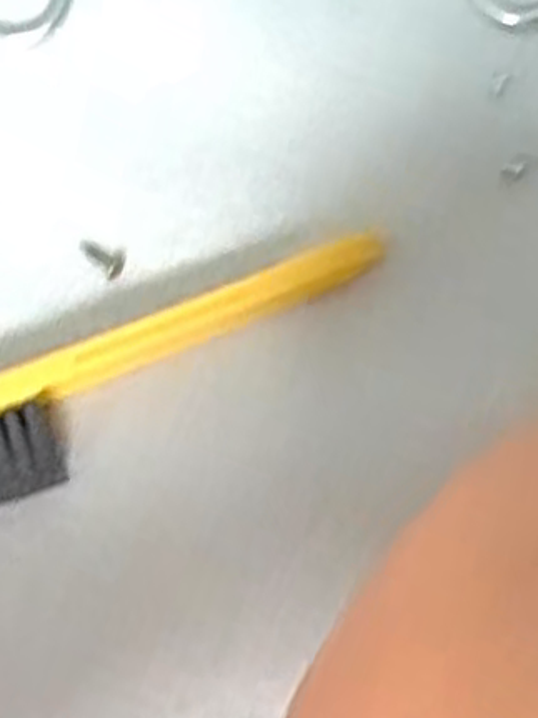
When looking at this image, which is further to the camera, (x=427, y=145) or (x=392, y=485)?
(x=427, y=145)

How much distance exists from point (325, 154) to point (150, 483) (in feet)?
0.38

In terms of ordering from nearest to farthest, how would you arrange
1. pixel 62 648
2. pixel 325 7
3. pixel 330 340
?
pixel 62 648
pixel 330 340
pixel 325 7

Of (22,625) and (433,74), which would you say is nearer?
(22,625)

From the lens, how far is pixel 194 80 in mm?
333

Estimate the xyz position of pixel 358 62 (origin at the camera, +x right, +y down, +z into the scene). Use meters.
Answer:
(0.028, -0.092, 0.335)

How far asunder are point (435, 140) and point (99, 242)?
0.352 feet

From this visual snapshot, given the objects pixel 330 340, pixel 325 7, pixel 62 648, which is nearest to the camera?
pixel 62 648

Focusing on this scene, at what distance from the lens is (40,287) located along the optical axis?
310mm

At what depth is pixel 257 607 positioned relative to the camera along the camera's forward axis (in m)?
0.28

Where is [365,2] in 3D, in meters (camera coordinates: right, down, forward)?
(0.031, -0.112, 0.342)

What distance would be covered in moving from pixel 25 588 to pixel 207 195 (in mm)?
128

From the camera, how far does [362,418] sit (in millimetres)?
298

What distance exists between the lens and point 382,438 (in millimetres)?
296

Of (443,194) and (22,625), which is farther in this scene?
(443,194)

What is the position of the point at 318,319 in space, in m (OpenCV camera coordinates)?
(0.015, -0.012, 0.310)

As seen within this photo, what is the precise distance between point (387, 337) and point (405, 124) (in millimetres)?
70

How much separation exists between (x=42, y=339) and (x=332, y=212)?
0.308 feet

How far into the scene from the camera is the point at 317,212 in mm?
319

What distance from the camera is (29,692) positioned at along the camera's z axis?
0.894 ft

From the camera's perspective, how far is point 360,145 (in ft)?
1.07

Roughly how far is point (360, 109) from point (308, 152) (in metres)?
0.02

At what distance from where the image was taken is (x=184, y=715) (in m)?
0.27
